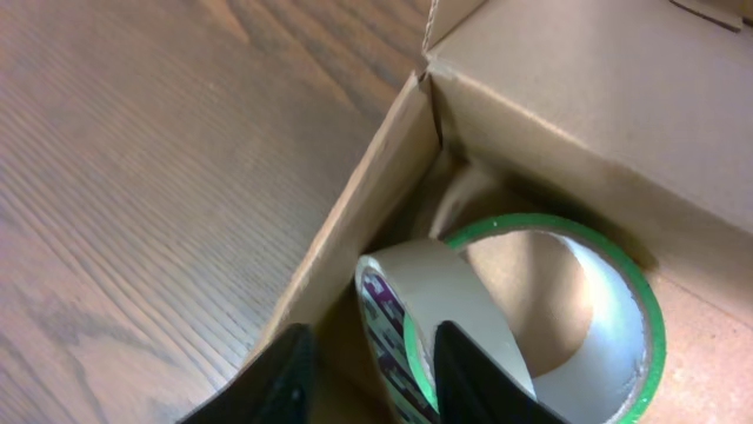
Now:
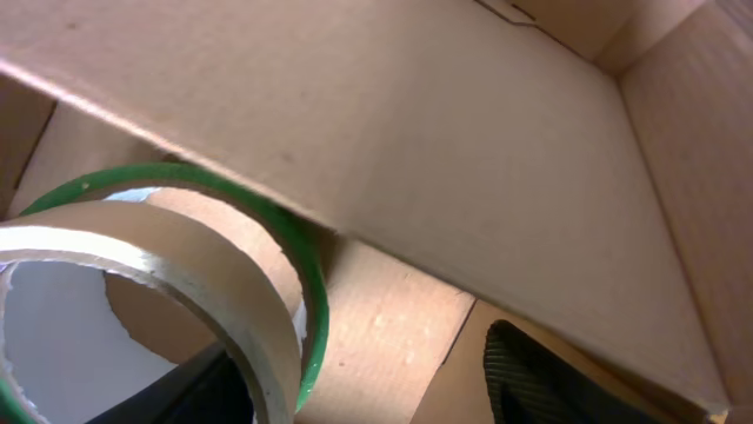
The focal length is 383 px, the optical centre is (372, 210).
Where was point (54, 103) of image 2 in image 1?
[433, 155]
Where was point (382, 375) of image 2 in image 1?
out of view
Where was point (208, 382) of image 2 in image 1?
on the gripper
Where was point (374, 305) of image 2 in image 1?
[676, 357]
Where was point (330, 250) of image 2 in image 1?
hidden
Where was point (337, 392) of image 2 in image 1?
out of view
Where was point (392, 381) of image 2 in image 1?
out of view
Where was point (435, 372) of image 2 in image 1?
out of view
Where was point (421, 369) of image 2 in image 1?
out of view
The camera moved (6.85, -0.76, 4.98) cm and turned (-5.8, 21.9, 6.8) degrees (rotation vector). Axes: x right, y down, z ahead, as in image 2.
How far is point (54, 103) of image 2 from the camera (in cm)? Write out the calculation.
Same point in image 1: (433, 155)
Lens distortion: small
With the camera's turn undone = (433, 155) rotated by (5.8, -21.9, -6.8) degrees = (275, 115)
Parallax in x = 275 - 54 = 221 px
Pixels from centre = 275 - 372 = -97 px
Depth = (focal length * move right - pixels from centre * move ahead) / parallax = (383 * 6.85 - (-97) * 4.98) / 221 = (2623.55 - (-483.06)) / 221 = 3106.61 / 221 = 14.1 cm
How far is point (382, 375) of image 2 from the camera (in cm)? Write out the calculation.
Same point in image 1: out of view, so can't triangulate
Depth by eye ~ 17.3 cm
